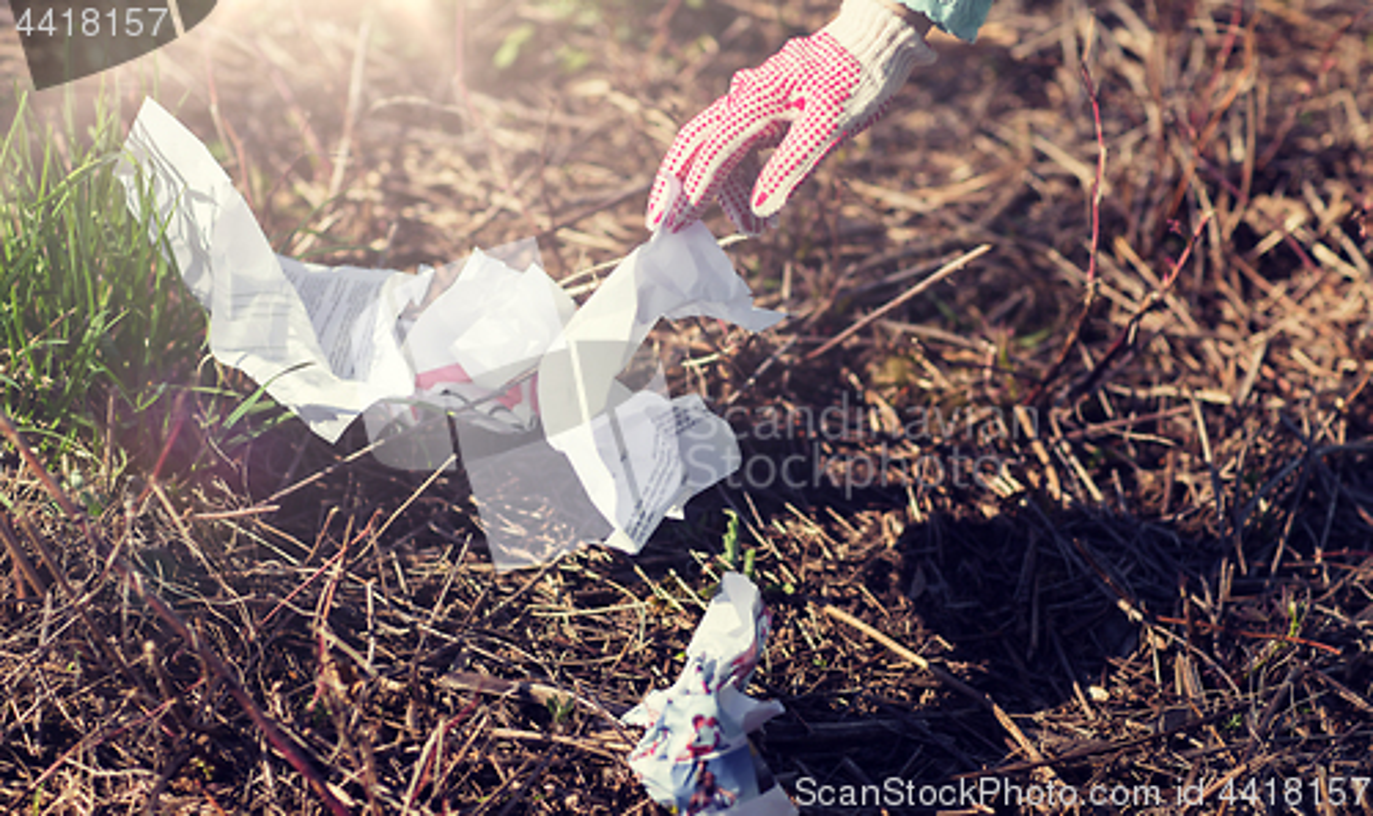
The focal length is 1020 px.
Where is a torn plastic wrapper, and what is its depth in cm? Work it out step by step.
Pixel: (465, 358)
Edges: (130, 204), (734, 468)
Size in the image = sqrt((734 - 130)^2 + (468 - 204)^2) = 659 px
True size: about 40.0 cm
Distance = focal length * true size / size in the image = 1020 * 40.0 / 659 = 61.9 cm
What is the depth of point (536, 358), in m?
0.618
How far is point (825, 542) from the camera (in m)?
0.661
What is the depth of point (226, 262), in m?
0.611
